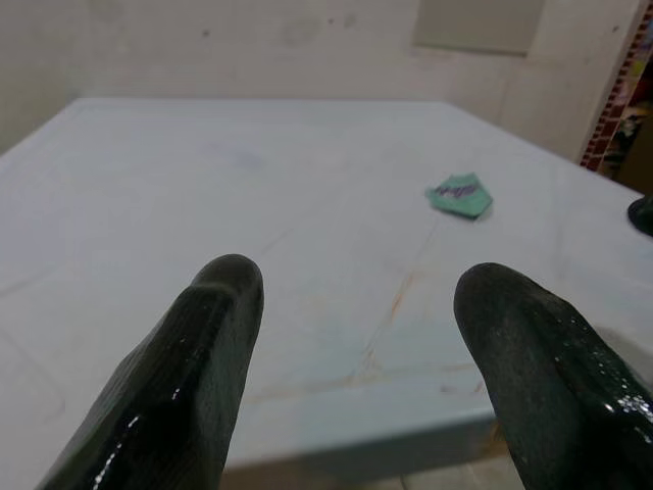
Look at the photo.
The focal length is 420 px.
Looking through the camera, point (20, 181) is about 17 in away.
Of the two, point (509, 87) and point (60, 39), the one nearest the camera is point (60, 39).
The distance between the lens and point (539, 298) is 3 in.
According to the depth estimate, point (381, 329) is 10 in from the camera.
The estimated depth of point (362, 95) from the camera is 36 in.
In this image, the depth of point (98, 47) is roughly 33 in.
